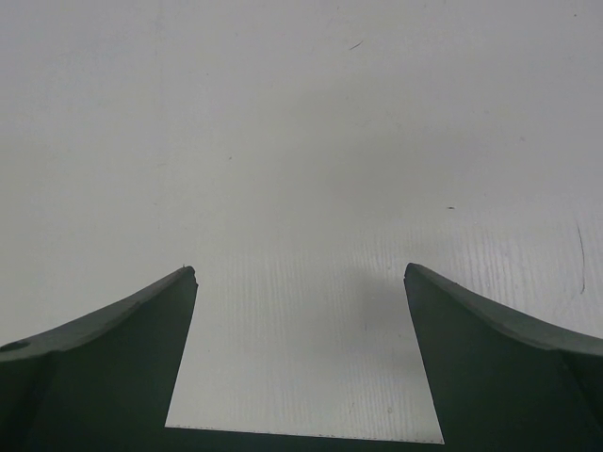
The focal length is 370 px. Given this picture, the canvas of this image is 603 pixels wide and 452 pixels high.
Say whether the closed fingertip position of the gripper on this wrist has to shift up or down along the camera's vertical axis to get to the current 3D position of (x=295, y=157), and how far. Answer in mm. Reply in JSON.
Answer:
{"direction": "up", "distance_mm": 88}

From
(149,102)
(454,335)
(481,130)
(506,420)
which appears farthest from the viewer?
(149,102)

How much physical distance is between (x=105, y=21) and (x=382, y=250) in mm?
449

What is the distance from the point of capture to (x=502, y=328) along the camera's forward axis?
0.268 ft

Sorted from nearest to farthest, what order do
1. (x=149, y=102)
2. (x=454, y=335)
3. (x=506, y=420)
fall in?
(x=506, y=420) → (x=454, y=335) → (x=149, y=102)

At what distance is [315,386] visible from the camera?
1.050ft

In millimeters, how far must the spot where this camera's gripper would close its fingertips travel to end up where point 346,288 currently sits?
179

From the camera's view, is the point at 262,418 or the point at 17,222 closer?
the point at 262,418

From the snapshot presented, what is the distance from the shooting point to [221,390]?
34.6 centimetres

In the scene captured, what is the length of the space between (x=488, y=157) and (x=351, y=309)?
0.549 ft

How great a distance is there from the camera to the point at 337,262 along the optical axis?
0.326 metres

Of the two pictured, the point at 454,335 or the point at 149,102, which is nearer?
the point at 454,335

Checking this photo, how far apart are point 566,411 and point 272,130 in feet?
1.108

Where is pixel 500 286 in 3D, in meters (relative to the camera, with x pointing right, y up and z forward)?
(0.152, -0.042, 0.280)

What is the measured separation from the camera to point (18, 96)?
495 millimetres

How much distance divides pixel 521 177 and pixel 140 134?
1.266 ft

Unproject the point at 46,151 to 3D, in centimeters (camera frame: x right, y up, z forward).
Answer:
(-32.6, 10.2, 46.4)

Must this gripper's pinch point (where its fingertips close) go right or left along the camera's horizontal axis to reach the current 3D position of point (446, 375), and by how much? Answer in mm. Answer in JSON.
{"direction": "right", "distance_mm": 44}

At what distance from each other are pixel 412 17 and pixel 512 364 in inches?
13.54

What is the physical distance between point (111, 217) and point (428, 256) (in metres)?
0.342

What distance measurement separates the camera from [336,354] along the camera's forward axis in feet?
1.041

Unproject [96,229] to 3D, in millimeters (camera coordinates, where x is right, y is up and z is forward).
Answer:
(-237, 2, 420)

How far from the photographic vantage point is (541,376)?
66mm

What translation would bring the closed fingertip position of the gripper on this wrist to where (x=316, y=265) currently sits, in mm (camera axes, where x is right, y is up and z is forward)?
(13, -13, 183)

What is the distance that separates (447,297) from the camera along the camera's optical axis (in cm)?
10.8

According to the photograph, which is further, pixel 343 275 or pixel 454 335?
pixel 343 275

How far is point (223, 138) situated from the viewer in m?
0.381
